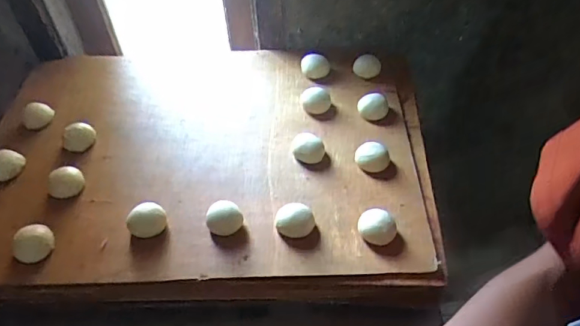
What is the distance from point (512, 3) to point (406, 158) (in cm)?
41.5

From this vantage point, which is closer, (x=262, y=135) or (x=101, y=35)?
(x=262, y=135)

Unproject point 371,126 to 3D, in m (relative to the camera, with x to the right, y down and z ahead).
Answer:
(0.120, -0.054, 0.687)

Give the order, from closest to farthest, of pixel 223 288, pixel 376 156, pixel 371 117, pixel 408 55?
pixel 223 288 → pixel 376 156 → pixel 371 117 → pixel 408 55

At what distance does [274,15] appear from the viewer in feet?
2.668

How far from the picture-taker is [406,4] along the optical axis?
2.895 feet

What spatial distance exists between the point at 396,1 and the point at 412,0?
0.040m

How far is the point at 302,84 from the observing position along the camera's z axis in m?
0.767

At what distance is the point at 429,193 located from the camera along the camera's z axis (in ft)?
1.959

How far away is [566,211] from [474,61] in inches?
23.45

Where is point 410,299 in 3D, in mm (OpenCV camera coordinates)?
(140, 158, 539)

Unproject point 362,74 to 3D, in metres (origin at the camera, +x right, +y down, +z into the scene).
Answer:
(0.122, -0.147, 0.775)

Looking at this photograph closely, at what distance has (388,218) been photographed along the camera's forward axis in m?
0.544

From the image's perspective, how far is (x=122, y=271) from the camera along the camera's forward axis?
0.536 meters

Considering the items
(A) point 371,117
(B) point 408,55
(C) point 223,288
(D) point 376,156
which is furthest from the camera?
(B) point 408,55

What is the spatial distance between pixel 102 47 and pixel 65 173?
402 millimetres

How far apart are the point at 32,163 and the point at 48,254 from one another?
16.6 centimetres

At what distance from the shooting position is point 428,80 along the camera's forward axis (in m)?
0.903

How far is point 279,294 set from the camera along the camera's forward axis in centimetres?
54.0

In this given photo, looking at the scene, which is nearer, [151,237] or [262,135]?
[151,237]

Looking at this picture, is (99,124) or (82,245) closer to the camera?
(82,245)

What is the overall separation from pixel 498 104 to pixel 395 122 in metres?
0.410

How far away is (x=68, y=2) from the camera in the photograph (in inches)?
33.45
